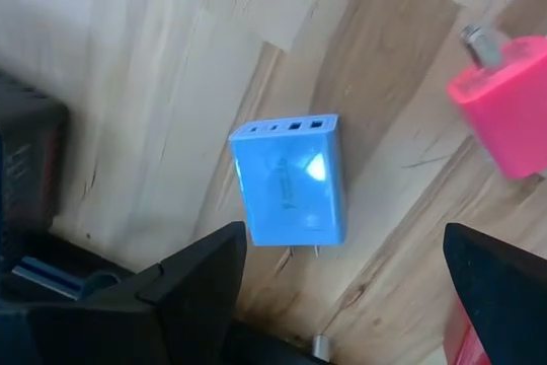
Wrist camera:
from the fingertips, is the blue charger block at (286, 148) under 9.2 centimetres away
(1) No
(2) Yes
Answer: 2
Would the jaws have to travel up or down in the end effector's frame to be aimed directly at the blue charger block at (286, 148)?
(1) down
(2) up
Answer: 2
